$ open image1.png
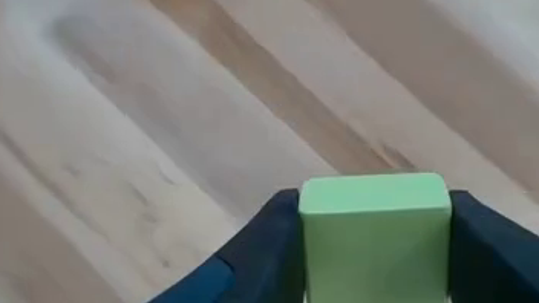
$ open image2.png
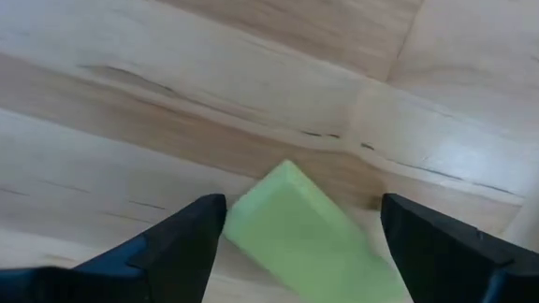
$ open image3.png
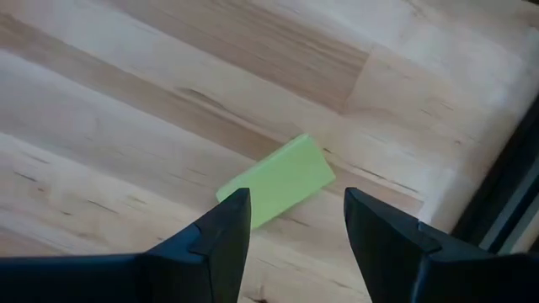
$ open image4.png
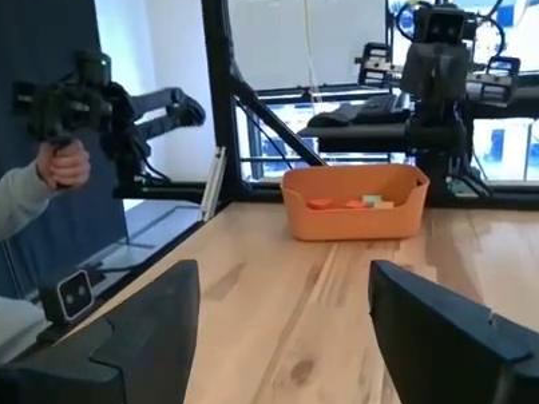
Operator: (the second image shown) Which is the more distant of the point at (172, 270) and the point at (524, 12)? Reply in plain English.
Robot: Between the point at (172, 270) and the point at (524, 12), the object deeper in the scene is the point at (524, 12).
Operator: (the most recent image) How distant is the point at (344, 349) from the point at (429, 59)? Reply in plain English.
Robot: Measured point to point, the point at (429, 59) and the point at (344, 349) are 34.7 cm apart.
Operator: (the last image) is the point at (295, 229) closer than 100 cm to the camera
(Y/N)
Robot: Y
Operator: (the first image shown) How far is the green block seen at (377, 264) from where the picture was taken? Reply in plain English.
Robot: The estimated depth of the green block seen at (377, 264) from the camera is 9.5 cm.
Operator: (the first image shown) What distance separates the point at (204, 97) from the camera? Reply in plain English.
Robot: Measured from the camera, the point at (204, 97) is 21.3 cm away.
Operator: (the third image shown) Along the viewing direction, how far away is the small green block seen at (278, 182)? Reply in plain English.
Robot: From where the picture was taken, the small green block seen at (278, 182) is about 15.1 cm away.
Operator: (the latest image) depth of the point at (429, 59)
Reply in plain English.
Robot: Measured from the camera, the point at (429, 59) is 51.9 cm away.
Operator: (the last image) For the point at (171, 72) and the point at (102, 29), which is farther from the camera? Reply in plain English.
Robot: When the point at (171, 72) and the point at (102, 29) are compared by camera distance, the farther is the point at (171, 72).
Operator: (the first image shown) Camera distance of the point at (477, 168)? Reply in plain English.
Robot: Measured from the camera, the point at (477, 168) is 19.1 cm away.
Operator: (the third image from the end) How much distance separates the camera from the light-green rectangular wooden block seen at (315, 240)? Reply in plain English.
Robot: The light-green rectangular wooden block seen at (315, 240) appears at a camera distance of 10.9 cm.
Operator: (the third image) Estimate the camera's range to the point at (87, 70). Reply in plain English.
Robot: The distance from the camera to the point at (87, 70) is 14.8 cm.
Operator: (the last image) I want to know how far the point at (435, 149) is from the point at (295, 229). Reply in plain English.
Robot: Measured in 3D, the distance from the point at (435, 149) to the point at (295, 229) is 26.8 cm.
